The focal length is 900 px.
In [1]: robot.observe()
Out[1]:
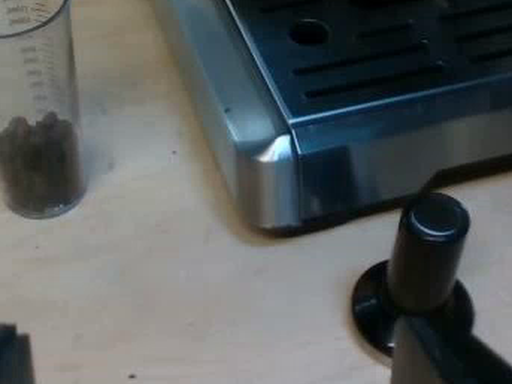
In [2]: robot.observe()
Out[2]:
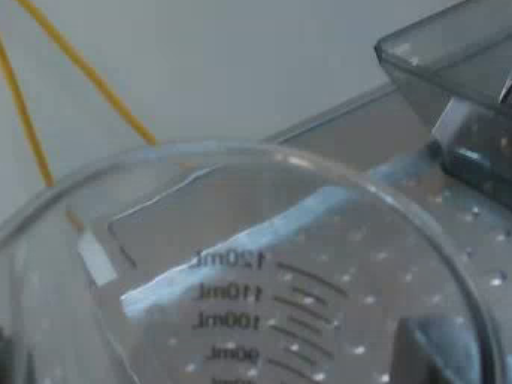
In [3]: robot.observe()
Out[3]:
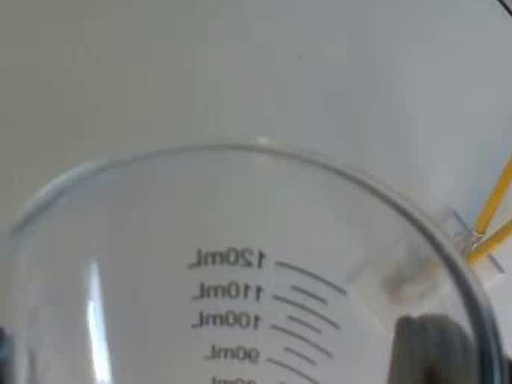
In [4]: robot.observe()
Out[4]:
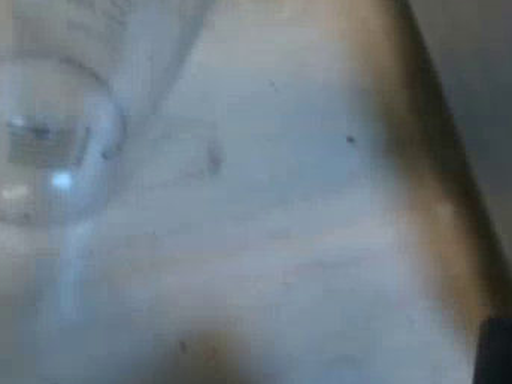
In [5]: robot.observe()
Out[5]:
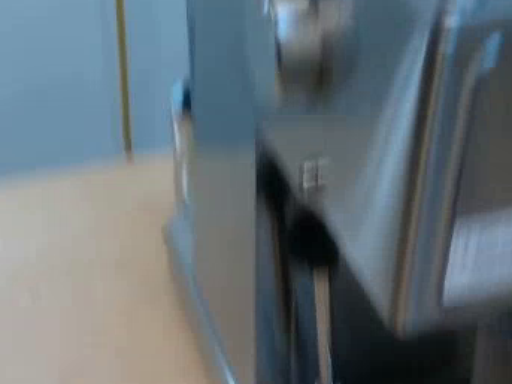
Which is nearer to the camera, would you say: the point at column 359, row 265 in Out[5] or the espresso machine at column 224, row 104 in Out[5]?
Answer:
The point at column 359, row 265 in Out[5], I think.
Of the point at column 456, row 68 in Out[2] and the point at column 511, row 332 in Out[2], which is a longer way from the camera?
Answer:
The point at column 456, row 68 in Out[2] lies farther out.
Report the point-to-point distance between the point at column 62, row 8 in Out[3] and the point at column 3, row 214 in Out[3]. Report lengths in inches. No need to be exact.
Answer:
That's roughly 9 in.
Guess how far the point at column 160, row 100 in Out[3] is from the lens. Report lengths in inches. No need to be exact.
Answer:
Close to 35 in.
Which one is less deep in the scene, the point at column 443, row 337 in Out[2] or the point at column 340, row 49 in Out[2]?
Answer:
The point at column 443, row 337 in Out[2] is the nearer one.
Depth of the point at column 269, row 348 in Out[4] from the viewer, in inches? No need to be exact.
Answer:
7 in, roughly.
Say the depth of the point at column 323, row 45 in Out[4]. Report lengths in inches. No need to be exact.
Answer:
I'd say 8 in.
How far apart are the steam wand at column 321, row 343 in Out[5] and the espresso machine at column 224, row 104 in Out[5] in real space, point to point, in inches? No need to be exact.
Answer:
I get 5 in.
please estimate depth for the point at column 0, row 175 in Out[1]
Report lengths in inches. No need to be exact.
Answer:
The camera is 16 in from the point at column 0, row 175 in Out[1].
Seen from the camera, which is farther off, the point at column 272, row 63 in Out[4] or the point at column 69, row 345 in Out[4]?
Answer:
Probably the point at column 272, row 63 in Out[4].
